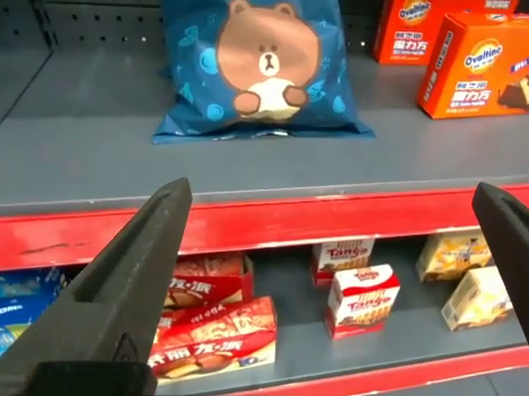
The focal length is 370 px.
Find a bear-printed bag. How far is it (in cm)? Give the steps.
Pixel: (256, 50)
Edges: (170, 71), (346, 71)
Size in the image = 346 − 170 = 176 px
True size ≈ 16.1 cm
Distance = focal length × true size / size in the image = 370 × 16.1 / 176 = 33.8 cm
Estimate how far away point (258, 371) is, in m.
0.610
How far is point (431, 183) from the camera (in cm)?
34.7
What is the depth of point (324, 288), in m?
0.726
